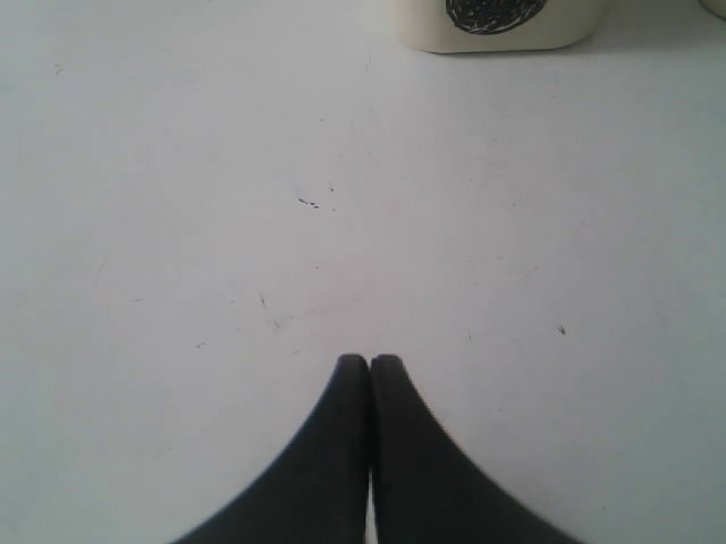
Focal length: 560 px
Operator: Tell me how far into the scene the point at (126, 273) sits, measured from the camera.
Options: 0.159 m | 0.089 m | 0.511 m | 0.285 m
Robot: 0.285 m
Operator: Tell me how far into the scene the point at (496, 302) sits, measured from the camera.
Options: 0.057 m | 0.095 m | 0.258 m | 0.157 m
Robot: 0.258 m
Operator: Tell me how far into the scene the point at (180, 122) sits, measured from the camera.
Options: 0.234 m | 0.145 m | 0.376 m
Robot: 0.376 m
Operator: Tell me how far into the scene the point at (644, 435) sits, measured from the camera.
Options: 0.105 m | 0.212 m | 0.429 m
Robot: 0.212 m
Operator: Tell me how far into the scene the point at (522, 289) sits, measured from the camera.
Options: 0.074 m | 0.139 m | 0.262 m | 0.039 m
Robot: 0.262 m
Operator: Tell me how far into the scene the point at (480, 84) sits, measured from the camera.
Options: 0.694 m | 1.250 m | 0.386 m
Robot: 0.386 m
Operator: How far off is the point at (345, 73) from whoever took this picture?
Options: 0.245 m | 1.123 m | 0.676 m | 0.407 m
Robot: 0.407 m
